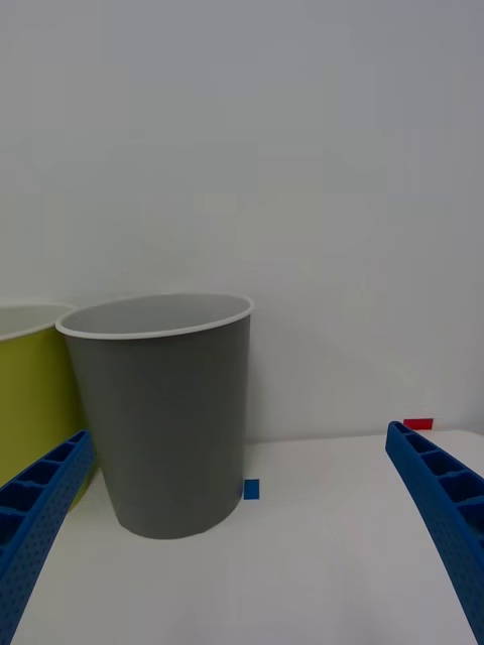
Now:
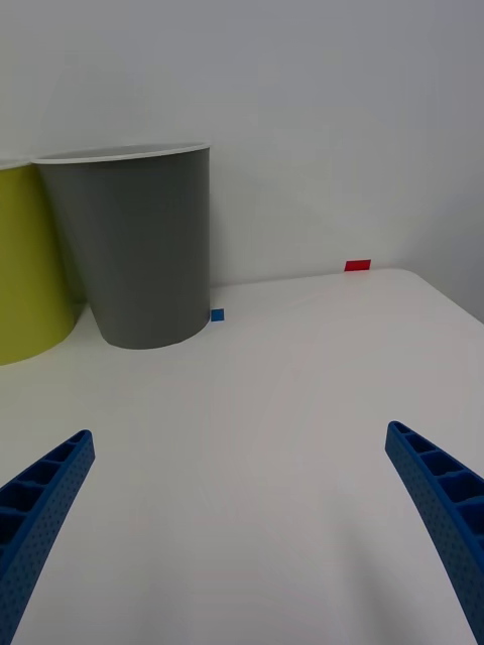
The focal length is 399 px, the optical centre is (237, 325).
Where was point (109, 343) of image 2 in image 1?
[123, 526]
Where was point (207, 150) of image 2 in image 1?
[247, 317]
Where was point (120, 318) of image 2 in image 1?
[136, 501]
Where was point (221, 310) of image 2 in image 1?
[256, 482]
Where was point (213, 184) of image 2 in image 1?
[253, 335]
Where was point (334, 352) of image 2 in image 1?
[402, 571]
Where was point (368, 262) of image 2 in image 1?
[430, 421]
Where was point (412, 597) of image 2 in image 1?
out of view
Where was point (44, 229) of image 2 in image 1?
[65, 389]
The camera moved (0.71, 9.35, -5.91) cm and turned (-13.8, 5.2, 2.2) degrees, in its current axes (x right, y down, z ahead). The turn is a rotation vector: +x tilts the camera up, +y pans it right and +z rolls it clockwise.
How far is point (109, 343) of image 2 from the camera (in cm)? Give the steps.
Same point in image 1: (123, 526)
Lens distortion: small
Corrected for the turn = (123, 526) rotated by (13.8, -5.2, -2.2) degrees = (100, 425)
Disparity in y = 425 - 343 = 82 px
Pixels from centre = 425 - 325 = 100 px
Depth = (focal length * move down - pixels from centre * move ahead) / disparity = (399 * 9.35 - 100 * (-5.91)) / 82 = (3730.65 - (-591)) / 82 = 4321.65 / 82 = 52.7 cm
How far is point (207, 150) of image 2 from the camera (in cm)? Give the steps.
Same point in image 1: (247, 317)
Lens distortion: small
Corrected for the turn = (247, 317) rotated by (13.8, -5.2, -2.2) degrees = (208, 219)
Disparity in y = 219 - 150 = 69 px
Pixels from centre = 219 - 325 = -106 px
Depth = (focal length * move down - pixels from centre * move ahead) / disparity = (399 * 9.35 - (-106) * (-5.91)) / 69 = (3730.65 - 626.46) / 69 = 3104.19 / 69 = 45.0 cm
